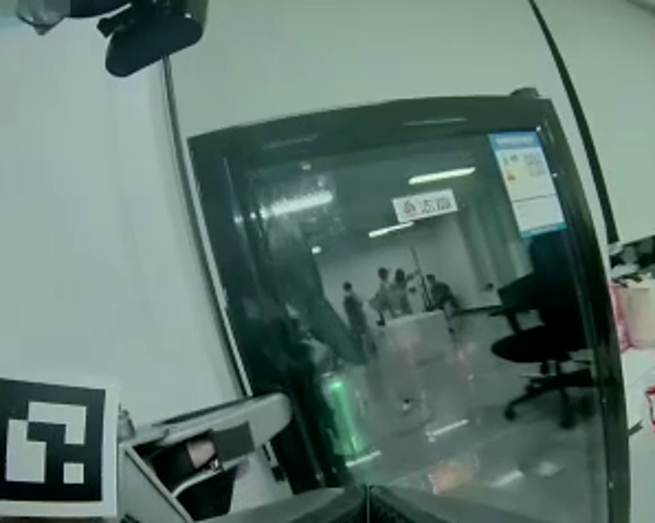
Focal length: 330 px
Less than 13cm between the lens and the door @ (418, 304)?
=> no
Calculate the distance from the door @ (418, 304) to pixel (473, 282). Reply in plain English.
=> Pixel (473, 282) lies at a distance from the door @ (418, 304) of about 6.1cm.
What's the depth of pixel (431, 427) in this frame? Reply in plain English.
=> In camera coordinates, pixel (431, 427) has a depth of 27.2cm.
Tell me the distance between pixel (328, 282) and pixel (194, 154). Reply in plain English.
=> The estimated distance from pixel (194, 154) to pixel (328, 282) is 15.6cm.
Which is closer: pixel (473, 282), pixel (104, 352)? Reply in plain English.
=> Checking pixel (473, 282) against pixel (104, 352), the one with less depth is pixel (473, 282).
Out of pixel (328, 282) and pixel (93, 220), which one is the farther away? Reply in plain English.
=> In this photo, of pixel (328, 282) and pixel (93, 220), the more distant one is pixel (93, 220).
